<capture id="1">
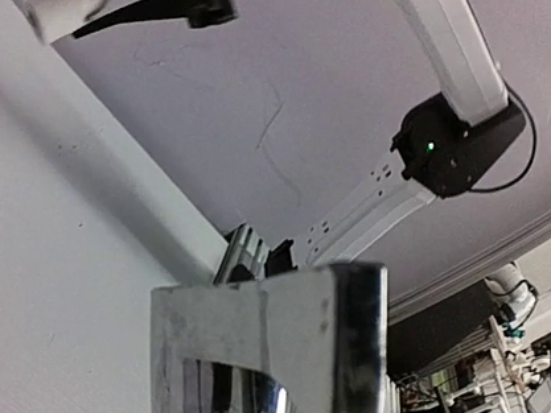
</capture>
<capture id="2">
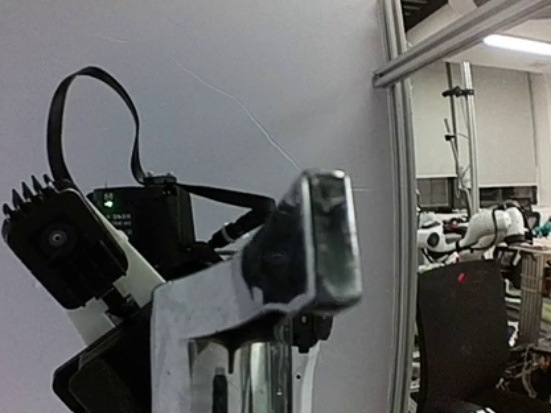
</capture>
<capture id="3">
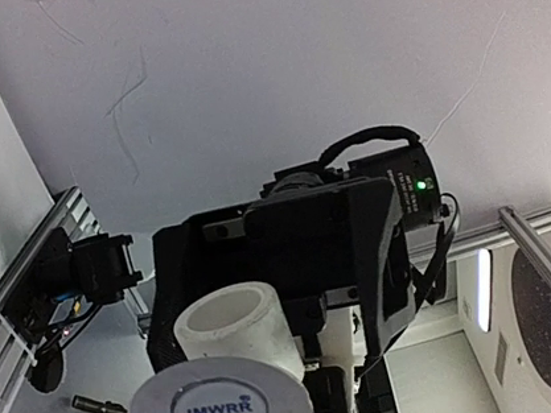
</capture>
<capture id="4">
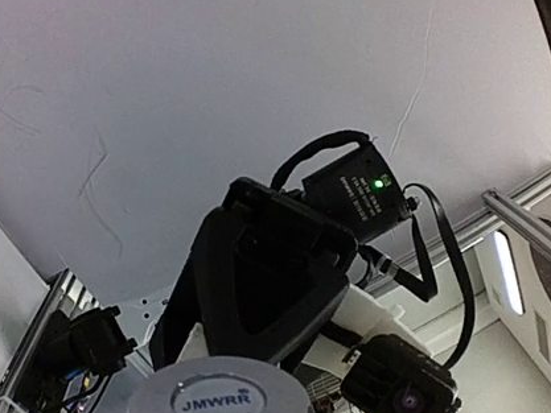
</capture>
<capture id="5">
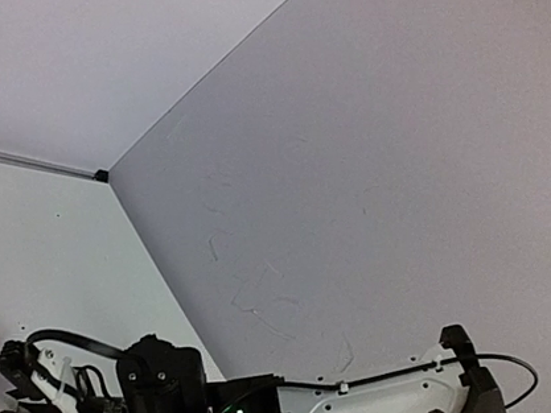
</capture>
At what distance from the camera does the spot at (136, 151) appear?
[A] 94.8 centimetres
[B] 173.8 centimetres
[A] 94.8 centimetres
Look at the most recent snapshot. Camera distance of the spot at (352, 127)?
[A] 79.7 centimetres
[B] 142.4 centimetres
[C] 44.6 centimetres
[A] 79.7 centimetres
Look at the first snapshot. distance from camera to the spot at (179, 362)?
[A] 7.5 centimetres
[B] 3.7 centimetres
[A] 7.5 centimetres
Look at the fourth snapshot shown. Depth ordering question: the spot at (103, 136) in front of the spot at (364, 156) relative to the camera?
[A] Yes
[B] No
[B] No
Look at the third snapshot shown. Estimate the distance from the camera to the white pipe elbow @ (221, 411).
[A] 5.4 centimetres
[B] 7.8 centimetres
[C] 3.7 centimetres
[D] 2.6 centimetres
[B] 7.8 centimetres
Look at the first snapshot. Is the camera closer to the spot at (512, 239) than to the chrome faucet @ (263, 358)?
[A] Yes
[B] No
[B] No
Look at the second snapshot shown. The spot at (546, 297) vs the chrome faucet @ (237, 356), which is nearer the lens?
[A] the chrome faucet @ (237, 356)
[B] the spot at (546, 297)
[A] the chrome faucet @ (237, 356)
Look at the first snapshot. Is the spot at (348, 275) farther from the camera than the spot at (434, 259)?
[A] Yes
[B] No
[B] No
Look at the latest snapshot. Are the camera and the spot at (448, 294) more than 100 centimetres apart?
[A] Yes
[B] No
[B] No
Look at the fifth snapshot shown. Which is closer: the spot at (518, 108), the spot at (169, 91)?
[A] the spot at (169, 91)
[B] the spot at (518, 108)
[B] the spot at (518, 108)
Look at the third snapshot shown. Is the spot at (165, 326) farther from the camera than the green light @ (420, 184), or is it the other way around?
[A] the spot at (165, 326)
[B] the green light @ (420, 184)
[B] the green light @ (420, 184)
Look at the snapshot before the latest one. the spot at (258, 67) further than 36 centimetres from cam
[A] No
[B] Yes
[B] Yes
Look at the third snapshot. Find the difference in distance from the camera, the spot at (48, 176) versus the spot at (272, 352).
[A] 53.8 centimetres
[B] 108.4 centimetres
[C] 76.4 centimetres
[A] 53.8 centimetres
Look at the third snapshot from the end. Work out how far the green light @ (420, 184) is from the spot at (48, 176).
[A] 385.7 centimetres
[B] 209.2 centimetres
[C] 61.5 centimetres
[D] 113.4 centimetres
[C] 61.5 centimetres
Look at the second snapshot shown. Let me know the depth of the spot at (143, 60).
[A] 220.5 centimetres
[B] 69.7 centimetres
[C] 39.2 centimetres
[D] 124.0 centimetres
[B] 69.7 centimetres
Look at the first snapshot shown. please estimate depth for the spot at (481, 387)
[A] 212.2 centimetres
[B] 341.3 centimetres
[A] 212.2 centimetres
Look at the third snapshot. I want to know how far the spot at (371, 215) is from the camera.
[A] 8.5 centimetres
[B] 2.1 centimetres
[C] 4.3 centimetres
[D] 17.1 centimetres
[D] 17.1 centimetres
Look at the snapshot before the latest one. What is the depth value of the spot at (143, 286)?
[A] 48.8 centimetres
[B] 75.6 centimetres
[B] 75.6 centimetres
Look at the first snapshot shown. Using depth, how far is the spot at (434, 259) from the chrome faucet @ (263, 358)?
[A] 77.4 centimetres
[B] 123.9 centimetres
[A] 77.4 centimetres
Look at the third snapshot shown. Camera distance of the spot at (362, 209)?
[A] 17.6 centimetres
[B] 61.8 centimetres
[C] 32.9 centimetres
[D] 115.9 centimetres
[A] 17.6 centimetres
